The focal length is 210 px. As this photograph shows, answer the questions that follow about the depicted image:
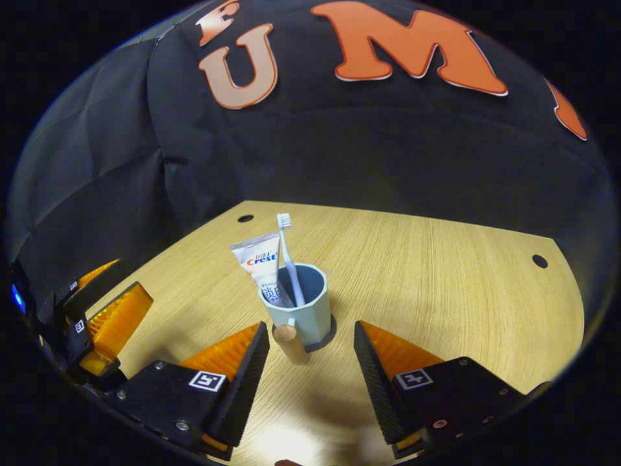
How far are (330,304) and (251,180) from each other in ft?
1.70

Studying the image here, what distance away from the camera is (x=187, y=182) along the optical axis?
0.75 m

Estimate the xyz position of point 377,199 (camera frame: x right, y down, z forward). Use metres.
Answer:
(0.172, -0.099, 0.509)

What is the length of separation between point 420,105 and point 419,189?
8.85 inches

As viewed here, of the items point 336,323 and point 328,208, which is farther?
point 328,208

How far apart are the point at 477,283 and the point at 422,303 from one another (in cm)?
13.5

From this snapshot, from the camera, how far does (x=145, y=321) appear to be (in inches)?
11.84

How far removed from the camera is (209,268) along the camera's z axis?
459mm

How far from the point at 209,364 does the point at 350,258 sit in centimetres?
37.2

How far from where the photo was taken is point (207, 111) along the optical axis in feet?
1.64

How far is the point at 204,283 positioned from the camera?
0.41m

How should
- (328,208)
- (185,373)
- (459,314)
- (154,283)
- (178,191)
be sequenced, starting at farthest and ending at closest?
(178,191) > (328,208) > (154,283) > (459,314) > (185,373)

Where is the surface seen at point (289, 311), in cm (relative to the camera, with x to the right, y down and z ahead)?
(-2.0, 8.4, 18.4)

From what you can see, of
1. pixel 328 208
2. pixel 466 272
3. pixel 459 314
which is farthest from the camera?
pixel 328 208

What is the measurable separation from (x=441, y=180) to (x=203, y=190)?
851 mm

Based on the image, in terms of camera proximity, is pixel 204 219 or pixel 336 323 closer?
pixel 336 323

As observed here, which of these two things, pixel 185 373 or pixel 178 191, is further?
pixel 178 191

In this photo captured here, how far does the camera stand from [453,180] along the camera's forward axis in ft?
1.20

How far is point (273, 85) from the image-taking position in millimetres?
381

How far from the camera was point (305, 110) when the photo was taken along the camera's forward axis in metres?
0.41

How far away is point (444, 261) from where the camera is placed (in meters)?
0.36

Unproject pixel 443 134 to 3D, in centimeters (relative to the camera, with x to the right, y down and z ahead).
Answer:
(26.4, -22.4, 30.5)

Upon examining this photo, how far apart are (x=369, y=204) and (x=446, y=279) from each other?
29.9 cm
